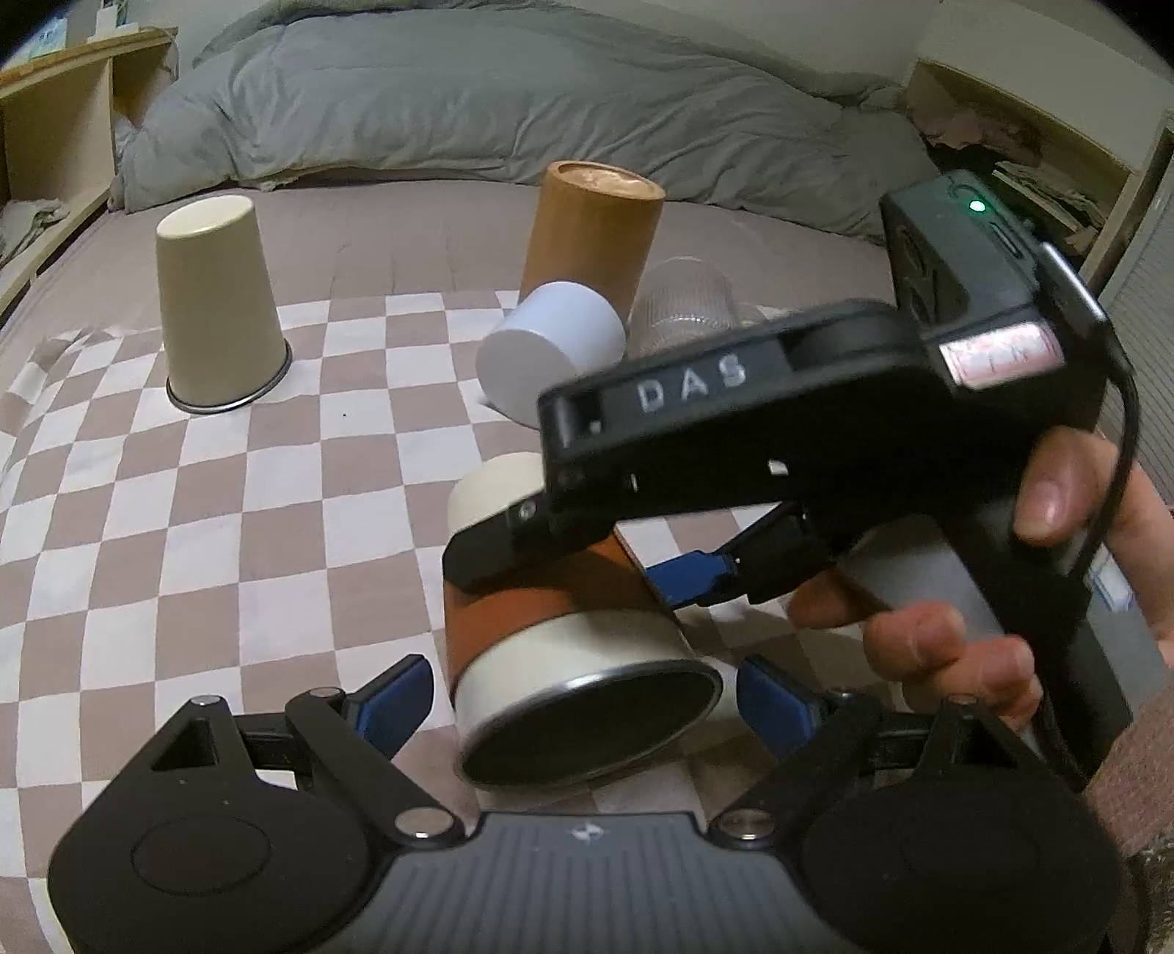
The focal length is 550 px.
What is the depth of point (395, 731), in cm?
11.3
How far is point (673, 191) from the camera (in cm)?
86.4
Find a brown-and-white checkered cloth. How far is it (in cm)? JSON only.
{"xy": [254, 555], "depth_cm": 20.7}
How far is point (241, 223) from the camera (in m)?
0.198
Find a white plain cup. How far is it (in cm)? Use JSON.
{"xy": [564, 332], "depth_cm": 25.2}
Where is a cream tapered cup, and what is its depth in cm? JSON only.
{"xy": [226, 349], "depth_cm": 23.4}
